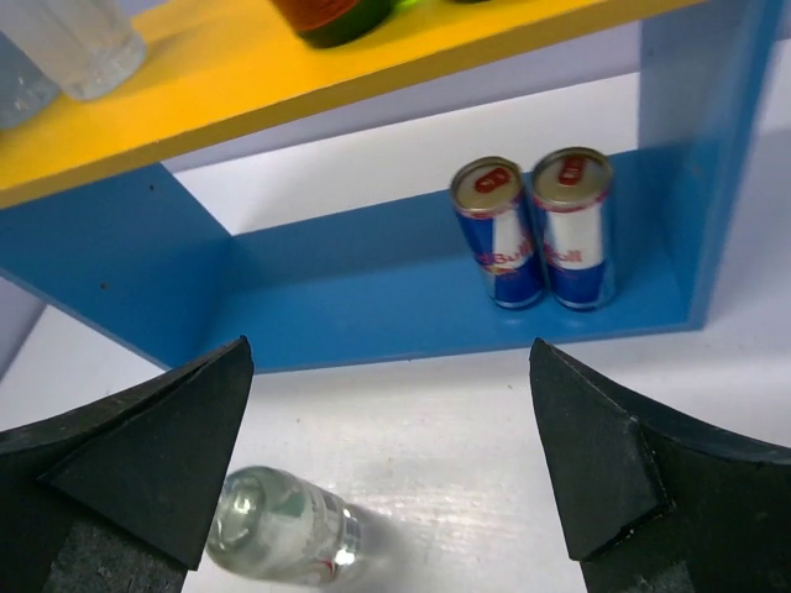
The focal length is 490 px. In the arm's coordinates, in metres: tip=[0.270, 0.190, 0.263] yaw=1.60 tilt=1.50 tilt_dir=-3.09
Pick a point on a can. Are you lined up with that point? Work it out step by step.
Can: at (487, 190)
Spot straight below the gripper: (535, 515)
Gap right in the image ≈ 0.018 m, ignoring height (the point only appears left of the landing spot because of the viewpoint)
Gap up in the image ≈ 0.180 m
Image right, in the arm's axes = (cos(yaw), sin(yaw)) = (cos(1.60), sin(1.60)) = (-0.029, 1.000)
Image up, in the arm's axes = (-sin(yaw), cos(yaw)) = (-1.000, -0.029)
Move = gap right * image right + gap up * image up = 0.018 * (-0.029, 1.000) + 0.180 * (-1.000, -0.029) = (-0.181, 0.013) m
New position = tip + move = (0.270, 0.190) + (-0.181, 0.013) = (0.089, 0.203) m
Length of the move = sqrt((-0.181)^2 + 0.013^2) = 0.181 m
Lined up (within 0.02 m)? 0.181 >= 0.02, so no
